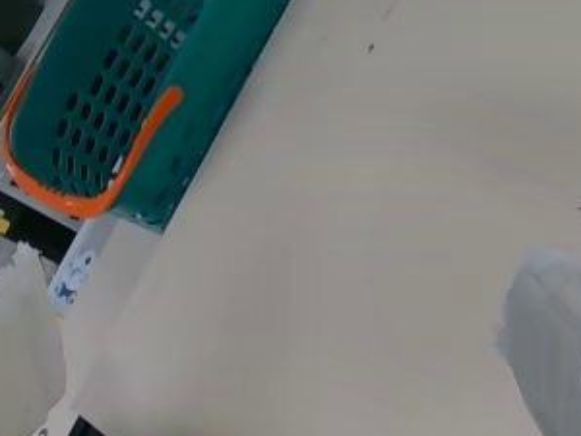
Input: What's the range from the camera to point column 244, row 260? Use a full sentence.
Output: Along the camera's viewing axis, point column 244, row 260 is 61.2 cm out.
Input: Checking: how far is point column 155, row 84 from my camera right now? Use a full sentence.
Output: Looking through the camera, point column 155, row 84 is about 92.3 cm away.
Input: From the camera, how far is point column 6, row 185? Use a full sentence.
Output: Along the camera's viewing axis, point column 6, row 185 is 128.2 cm out.
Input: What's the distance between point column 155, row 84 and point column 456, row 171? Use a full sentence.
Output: In the real scene, point column 155, row 84 and point column 456, row 171 are separated by 50.1 cm, point to point.
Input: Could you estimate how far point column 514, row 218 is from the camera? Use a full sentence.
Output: The camera is separated from point column 514, row 218 by 47.3 cm.
